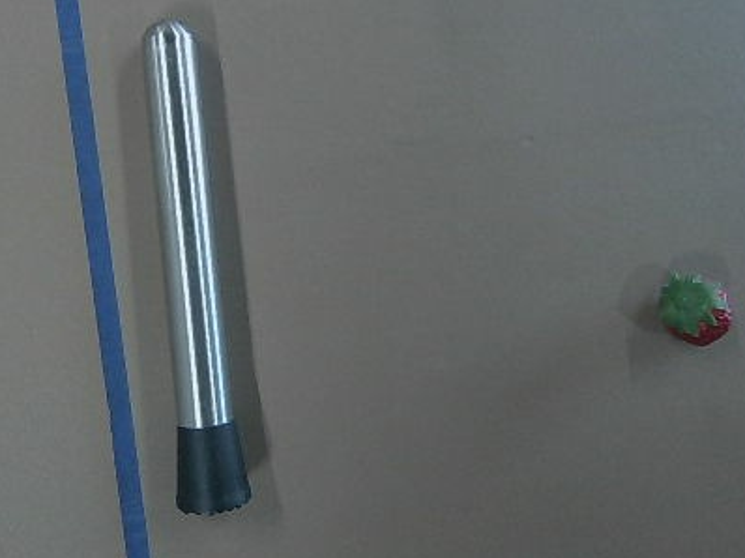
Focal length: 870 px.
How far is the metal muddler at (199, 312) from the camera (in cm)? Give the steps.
Actual size ≈ 20.7 cm
Opposite edges: (179, 24), (214, 511)
Size in the image = √((214 − 179)² + (511 − 24)²) = 488 px
Distance = focal length × actual size ÷ size in the image = 870 × 20.7 ÷ 488 = 36.9 cm
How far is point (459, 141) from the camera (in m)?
0.41
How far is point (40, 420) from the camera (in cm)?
37.6
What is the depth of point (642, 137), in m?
0.42
